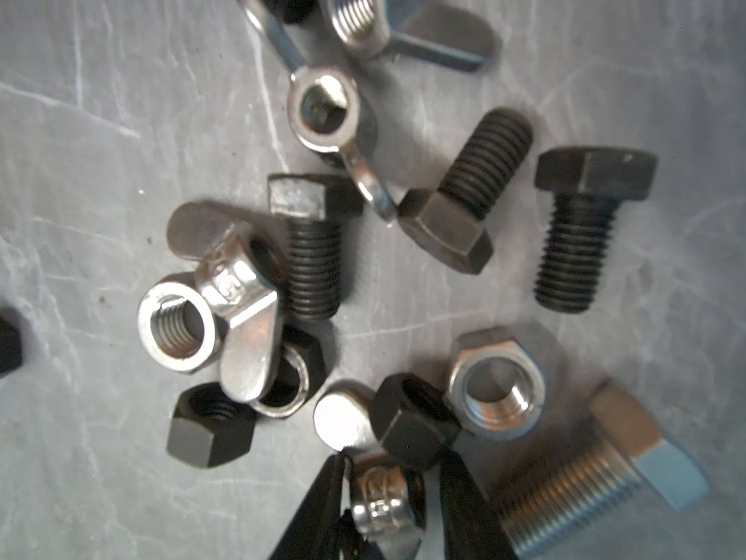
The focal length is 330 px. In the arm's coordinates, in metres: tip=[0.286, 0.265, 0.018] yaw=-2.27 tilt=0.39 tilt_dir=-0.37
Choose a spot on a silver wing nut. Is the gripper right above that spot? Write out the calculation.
Silver wing nut: at (387, 505)
Where the gripper would land: (389, 469)
Offset right in the picture ≈ 0.001 m
Offset up in the picture ≈ -0.002 m
Picture right, in the arm's axes = (cos(yaw), sin(yaw)) = (cos(-2.27), sin(-2.27)) = (-0.644, -0.765)
Picture up, in the arm's axes = (-sin(yaw), cos(yaw)) = (0.765, -0.644)
Move = offset right × picture right + offset up × picture up = 0.001 × (-0.644, -0.765) + (-0.002) × (0.765, -0.644) = (-0.002, 0.001) m
Goal = tip + move = (0.286, 0.265) + (-0.002, 0.001) = (0.284, 0.266) m
Length of the move = √((-0.002)² + 0.001²) = 0.002 m
Lined up (within 0.02 m)? 0.002 < 0.02, so yes
